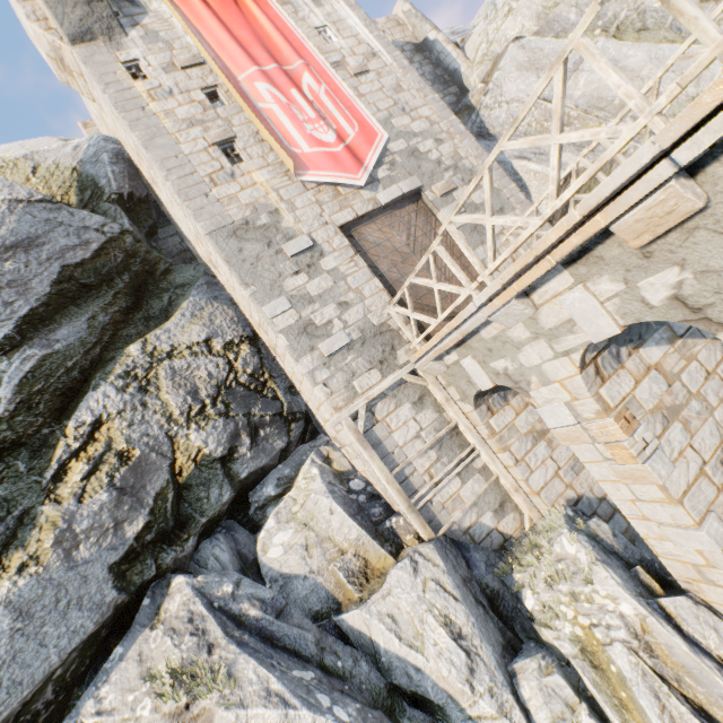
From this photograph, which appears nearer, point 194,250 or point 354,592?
point 354,592

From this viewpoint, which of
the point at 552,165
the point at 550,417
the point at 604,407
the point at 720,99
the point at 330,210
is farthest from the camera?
the point at 330,210

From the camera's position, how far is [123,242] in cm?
973

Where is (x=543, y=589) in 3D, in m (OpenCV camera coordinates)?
(3.35, 4.18, 6.64)

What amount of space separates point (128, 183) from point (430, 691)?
45.7 feet

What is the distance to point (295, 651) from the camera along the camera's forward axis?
5945mm

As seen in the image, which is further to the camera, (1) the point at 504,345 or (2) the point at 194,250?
(2) the point at 194,250

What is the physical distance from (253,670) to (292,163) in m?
10.5

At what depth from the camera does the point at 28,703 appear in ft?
17.7

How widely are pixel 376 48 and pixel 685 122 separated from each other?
502 inches

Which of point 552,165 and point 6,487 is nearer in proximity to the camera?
point 552,165

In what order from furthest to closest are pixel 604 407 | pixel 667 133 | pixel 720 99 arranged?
pixel 604 407 > pixel 667 133 > pixel 720 99

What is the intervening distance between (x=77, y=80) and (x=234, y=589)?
14074 mm

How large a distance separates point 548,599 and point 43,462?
971cm

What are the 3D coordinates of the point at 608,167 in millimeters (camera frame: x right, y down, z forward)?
(7996, -6276, 11711)

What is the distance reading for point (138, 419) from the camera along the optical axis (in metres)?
7.71

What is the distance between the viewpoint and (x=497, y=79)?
48.5 feet

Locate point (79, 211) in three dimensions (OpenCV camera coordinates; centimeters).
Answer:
(-738, -392, 947)

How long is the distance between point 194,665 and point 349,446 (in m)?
4.58

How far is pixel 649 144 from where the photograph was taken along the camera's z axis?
3.08 meters

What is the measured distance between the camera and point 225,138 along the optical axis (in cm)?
952

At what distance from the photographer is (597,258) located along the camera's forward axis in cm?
420

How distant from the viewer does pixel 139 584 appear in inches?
257
